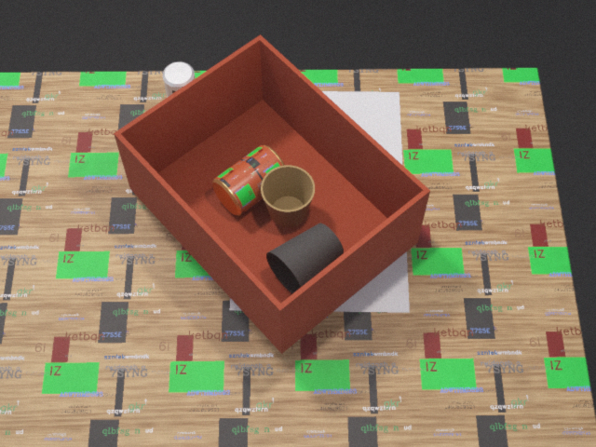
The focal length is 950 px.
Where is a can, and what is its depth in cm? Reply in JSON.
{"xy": [246, 180], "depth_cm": 156.2}
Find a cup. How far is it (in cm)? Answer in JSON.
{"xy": [288, 195], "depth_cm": 162.3}
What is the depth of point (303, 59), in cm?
283.2
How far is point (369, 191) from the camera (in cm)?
160.2
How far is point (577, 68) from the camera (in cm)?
281.7
